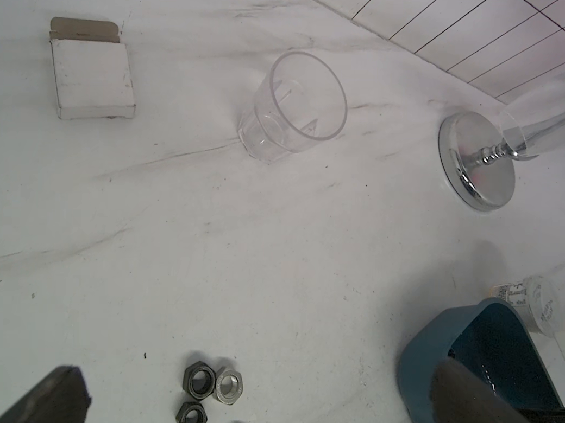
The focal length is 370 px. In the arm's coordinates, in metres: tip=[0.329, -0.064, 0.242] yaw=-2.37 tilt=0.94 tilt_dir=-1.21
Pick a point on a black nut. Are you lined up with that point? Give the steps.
Black nut: pixel (191, 417)
Where the gripper would land if lowered straight down: (104, 340)
Gap right in the picture ~ 0.073 m
Gap up in the picture ~ -0.054 m
Picture right, in the arm's axes = (cos(yaw), sin(yaw)) = (cos(-2.37), sin(-2.37)) = (-0.717, -0.697)
Picture up, in the arm's axes = (-sin(yaw), cos(yaw)) = (0.697, -0.717)
Move = gap right * picture right + gap up * picture up = 0.073 * (-0.717, -0.697) + (-0.054) * (0.697, -0.717) = (-0.090, -0.012) m
Goal = tip + move = (0.329, -0.064) + (-0.090, -0.012) = (0.239, -0.076) m
Length of the move = sqrt((-0.090)**2 + (-0.012)**2) = 0.091 m
Lined up (within 0.02 m)? 0.091 >= 0.02, so no
